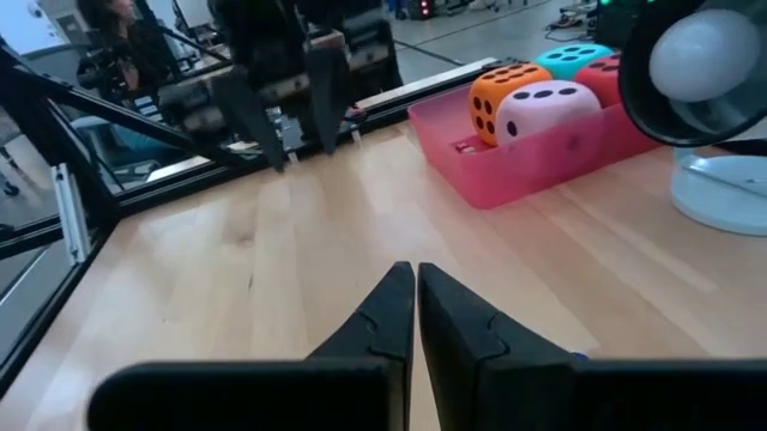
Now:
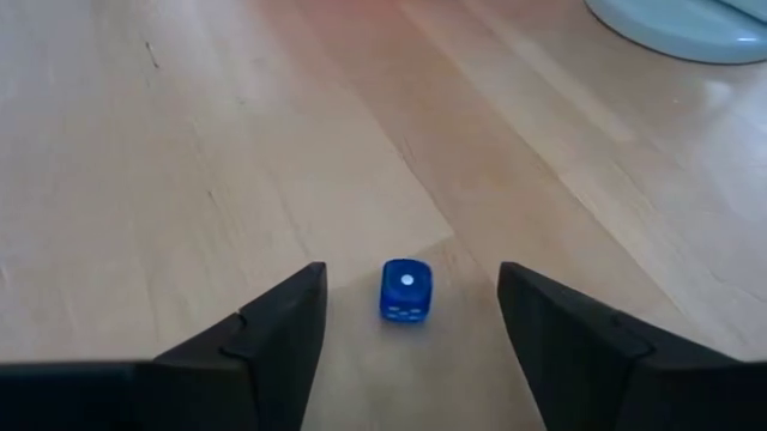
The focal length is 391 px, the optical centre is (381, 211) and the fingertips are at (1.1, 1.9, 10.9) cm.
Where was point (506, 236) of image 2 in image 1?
[634, 347]
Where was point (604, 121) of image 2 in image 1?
[691, 279]
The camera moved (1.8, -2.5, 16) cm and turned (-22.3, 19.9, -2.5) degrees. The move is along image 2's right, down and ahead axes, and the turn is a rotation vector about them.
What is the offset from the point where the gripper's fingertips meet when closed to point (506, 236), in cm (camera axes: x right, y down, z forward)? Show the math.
Same point in image 1: (634, 347)
Lens distortion: small
Corrected for the turn = (634, 347) rotated by (22.3, -19.9, 2.5) degrees = (461, 187)
Parallax in y = 187 - 236 = -49 px
Pixels from centre = 187 - 211 = -24 px
Depth = (focal length * move down - pixels from centre * move ahead) / parallax = (391 * (-2.5) - (-24) * 16) / (-49) = (-977.5 - (-384)) / (-49) = -593.5 / (-49) = 12.1 cm
Right of the camera = (x - centre x) * depth / focal length = (506 - 381) * 12.1 / 391 = 3.9 cm
Down from the camera = (y - centre y) * depth / focal length = (236 - 211) * 12.1 / 391 = 0.8 cm
From the fingertips = (right, down, depth) - fingertips = (3.9, 0.8, 12.1) - (1.1, 1.9, 10.9) = (2.8, -1.1, 1.2) cm
Would the fingertips close on that exact spot? maybe
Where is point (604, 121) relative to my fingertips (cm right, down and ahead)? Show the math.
Same point in image 1: (691, 279)
Lens distortion: small
Corrected for the turn = (691, 279) rotated by (22.3, -19.9, 2.5) degrees = (512, 134)
Parallax in x = 512 - 604 = -92 px
Pixels from centre = 512 - 381 = 131 px
Depth = (focal length * move right - pixels from centre * move ahead) / parallax = (391 * 1.8 - 131 * 16) / (-92) = (703.8 - 2096) / (-92) = -1392.2 / (-92) = 15.1 cm
Right of the camera ≈ 8.7 cm
Down from the camera ≈ -3.6 cm
From the fingertips = (right, down, depth) - fingertips = (8.7, -3.6, 15.1) - (1.1, 1.9, 10.9) = (7.6, -5.5, 4.2) cm
Would the fingertips close on that exact spot? no
